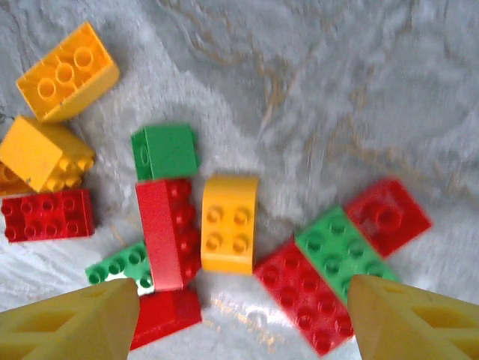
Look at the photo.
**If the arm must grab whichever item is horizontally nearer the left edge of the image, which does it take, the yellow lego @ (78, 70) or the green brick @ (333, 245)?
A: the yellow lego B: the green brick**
A

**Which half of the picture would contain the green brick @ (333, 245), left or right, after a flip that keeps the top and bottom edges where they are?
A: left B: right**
A

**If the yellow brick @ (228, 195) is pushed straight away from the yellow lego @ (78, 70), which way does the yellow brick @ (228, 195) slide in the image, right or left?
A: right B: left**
A

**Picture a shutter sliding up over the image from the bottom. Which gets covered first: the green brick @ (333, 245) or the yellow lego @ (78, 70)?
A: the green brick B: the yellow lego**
A

